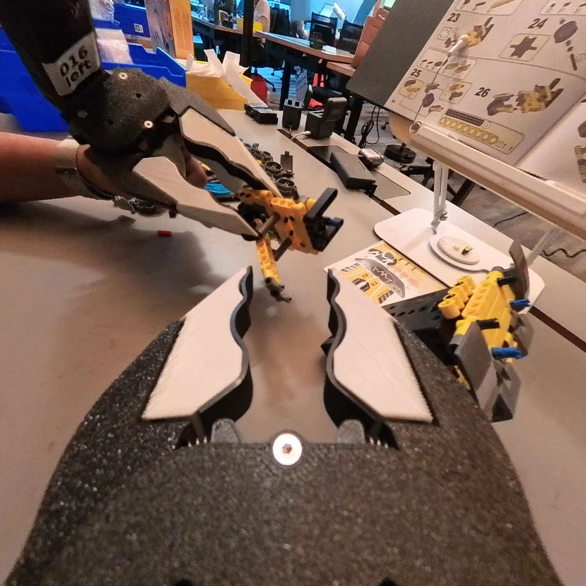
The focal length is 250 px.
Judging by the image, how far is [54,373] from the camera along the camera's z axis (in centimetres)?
18.1

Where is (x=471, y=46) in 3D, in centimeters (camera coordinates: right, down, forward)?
(18.9, -26.1, 26.0)

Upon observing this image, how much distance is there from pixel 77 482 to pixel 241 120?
77.5 cm

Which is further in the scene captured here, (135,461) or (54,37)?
(54,37)

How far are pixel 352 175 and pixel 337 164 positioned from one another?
6.3 cm

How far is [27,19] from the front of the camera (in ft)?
0.400

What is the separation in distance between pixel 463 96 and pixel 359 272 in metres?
0.213

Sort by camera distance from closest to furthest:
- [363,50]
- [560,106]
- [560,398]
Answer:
[560,106], [560,398], [363,50]

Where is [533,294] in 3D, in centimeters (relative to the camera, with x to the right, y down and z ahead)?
(33.2, 0.2, 33.8)

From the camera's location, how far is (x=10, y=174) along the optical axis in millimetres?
249

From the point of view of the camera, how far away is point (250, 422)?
182 mm

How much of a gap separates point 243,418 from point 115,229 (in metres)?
0.268

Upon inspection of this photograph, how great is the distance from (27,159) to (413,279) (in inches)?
17.54

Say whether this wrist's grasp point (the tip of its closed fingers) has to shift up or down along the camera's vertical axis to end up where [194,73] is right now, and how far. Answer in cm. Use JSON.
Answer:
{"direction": "up", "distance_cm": 54.9}

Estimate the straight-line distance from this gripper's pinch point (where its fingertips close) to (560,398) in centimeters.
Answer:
29.7

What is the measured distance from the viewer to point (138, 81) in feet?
0.617

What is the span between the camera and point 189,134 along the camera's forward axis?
0.633 ft

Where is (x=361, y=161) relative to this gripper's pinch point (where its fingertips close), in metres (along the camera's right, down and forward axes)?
(0.160, -0.294, 0.424)

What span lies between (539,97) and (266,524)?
13.85 inches

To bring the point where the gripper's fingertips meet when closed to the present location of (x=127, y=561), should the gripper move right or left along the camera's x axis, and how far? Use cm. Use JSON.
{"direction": "left", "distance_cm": 2.6}

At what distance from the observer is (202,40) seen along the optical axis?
3.499m

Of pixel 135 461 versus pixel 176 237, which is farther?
pixel 176 237

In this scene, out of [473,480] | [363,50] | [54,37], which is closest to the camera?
[473,480]

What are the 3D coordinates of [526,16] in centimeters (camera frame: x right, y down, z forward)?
(21.6, -25.5, 22.7)

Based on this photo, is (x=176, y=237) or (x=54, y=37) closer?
(x=54, y=37)

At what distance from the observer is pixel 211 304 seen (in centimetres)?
10.2

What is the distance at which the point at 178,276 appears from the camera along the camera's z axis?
0.262 meters
